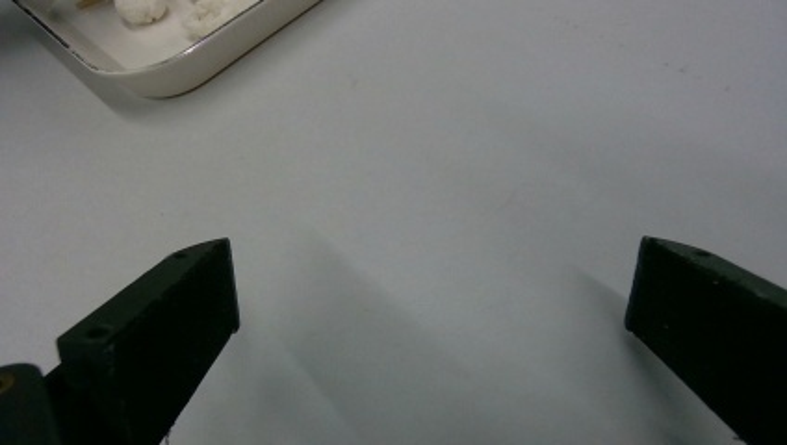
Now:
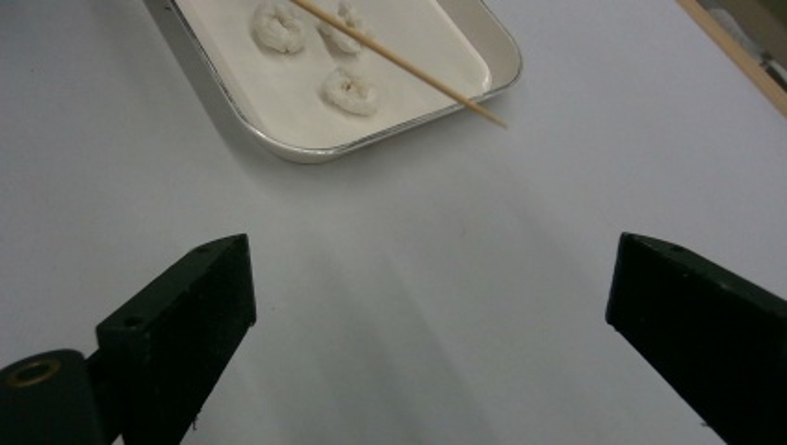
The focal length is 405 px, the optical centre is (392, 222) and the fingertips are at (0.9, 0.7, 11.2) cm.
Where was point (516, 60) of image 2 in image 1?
out of view
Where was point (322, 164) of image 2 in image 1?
[197, 86]
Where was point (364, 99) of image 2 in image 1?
[219, 16]
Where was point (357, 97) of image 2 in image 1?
[212, 18]
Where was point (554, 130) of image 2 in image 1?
out of view
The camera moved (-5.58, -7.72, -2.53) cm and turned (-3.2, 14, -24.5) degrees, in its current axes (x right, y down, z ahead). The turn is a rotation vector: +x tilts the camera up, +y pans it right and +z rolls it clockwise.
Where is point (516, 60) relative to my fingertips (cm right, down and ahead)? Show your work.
Match in image 1: out of view, so can't triangulate
Depth by eye ≈ 20.7 cm
Right of the camera = (x - centre x) × depth / focal length = (516 - 392) × 20.7 / 405 = 6.3 cm
Down from the camera = (y - centre y) × depth / focal length = (60 - 222) × 20.7 / 405 = -8.3 cm
From the fingertips = (right, down, depth) - fingertips = (6.3, -8.3, 20.7) - (0.9, 0.7, 11.2) = (5.4, -9.0, 9.5) cm
Between the fingers? no
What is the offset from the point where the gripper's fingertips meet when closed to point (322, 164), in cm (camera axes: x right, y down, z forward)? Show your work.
Match in image 1: (197, 86)
Lens distortion: small
Corrected for the turn = (197, 86) rotated by (3.2, -14, 24.5) degrees = (150, -66)
Parallax in y = -66 - 164 = -230 px
Pixels from centre = -66 - 222 = -288 px
Depth = (focal length × move down - pixels from centre × move ahead) / parallax = (405 × (-7.72) - (-288) × (-2.53)) / (-230) = (-3126.6 - 728.64) / (-230) = -3855.24 / (-230) = 16.8 cm
Right of the camera = (x - centre x) × depth / focal length = (322 - 392) × 16.8 / 405 = -2.9 cm
Down from the camera = (y - centre y) × depth / focal length = (164 - 222) × 16.8 / 405 = -2.4 cm
From the fingertips = (right, down, depth) - fingertips = (-2.9, -2.4, 16.8) - (0.9, 0.7, 11.2) = (-3.8, -3.1, 5.6) cm
Between the fingers? no
